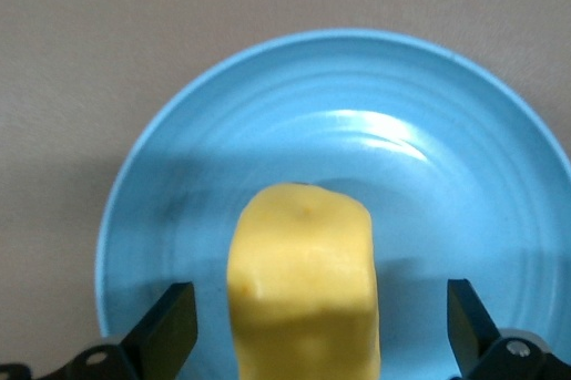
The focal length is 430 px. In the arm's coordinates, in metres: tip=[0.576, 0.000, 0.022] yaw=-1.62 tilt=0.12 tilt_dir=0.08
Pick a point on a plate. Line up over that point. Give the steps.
Plate: pixel (386, 120)
Where the gripper would land: (322, 295)
Gap right in the image ≈ 0.027 m
Gap up in the image ≈ 0.067 m
Image right, in the arm's axes = (cos(yaw), sin(yaw)) = (cos(-1.62), sin(-1.62)) = (-0.049, -0.999)
Image up, in the arm's axes = (-sin(yaw), cos(yaw)) = (0.999, -0.049)
Move = gap right × image right + gap up × image up = 0.027 × (-0.049, -0.999) + 0.067 × (0.999, -0.049) = (0.066, -0.030) m
Target = tip + move = (0.576, 0.000) + (0.066, -0.030) = (0.642, -0.030) m
Length of the move = √(0.066² + (-0.030)²) = 0.072 m
Lined up before moving (within 0.02 m)? 0.072 ≥ 0.02, so no
